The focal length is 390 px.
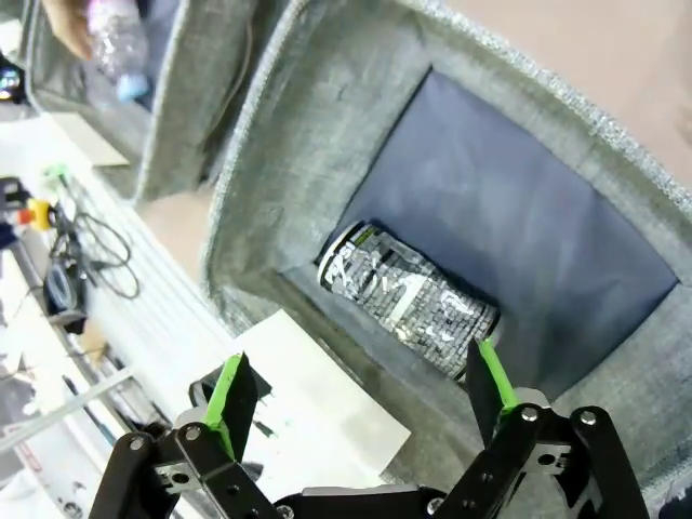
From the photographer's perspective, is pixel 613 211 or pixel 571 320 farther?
pixel 571 320

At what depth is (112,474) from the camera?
7.8cm

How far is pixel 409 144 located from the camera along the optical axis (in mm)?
244

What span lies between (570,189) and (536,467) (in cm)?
17.3

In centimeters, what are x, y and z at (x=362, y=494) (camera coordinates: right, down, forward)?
(0.4, 5.2, 8.1)

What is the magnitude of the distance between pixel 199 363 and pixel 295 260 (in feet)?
1.454

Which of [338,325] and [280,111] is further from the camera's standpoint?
[338,325]

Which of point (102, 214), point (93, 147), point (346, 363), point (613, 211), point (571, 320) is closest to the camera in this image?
point (613, 211)

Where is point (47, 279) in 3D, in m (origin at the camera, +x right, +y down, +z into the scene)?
(-0.747, 0.029, 0.785)

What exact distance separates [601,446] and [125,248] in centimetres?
74.9

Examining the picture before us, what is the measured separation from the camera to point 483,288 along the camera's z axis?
0.251 metres

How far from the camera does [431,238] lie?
0.257 meters

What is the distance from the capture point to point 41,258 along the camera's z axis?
5.511 ft

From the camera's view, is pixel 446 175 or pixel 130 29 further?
pixel 130 29

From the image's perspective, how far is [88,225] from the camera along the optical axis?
679 millimetres

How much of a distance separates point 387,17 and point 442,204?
0.396 ft

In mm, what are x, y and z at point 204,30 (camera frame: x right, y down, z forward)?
(-86, -143, 198)

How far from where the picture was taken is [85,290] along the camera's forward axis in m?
0.773

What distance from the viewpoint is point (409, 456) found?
0.783 ft

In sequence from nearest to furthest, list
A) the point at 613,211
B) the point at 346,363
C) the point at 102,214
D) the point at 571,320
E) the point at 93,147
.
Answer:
the point at 613,211 < the point at 571,320 < the point at 346,363 < the point at 93,147 < the point at 102,214

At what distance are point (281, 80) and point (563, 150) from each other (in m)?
0.157

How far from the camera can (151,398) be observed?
77.0cm

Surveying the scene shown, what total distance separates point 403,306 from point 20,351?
3.953 ft
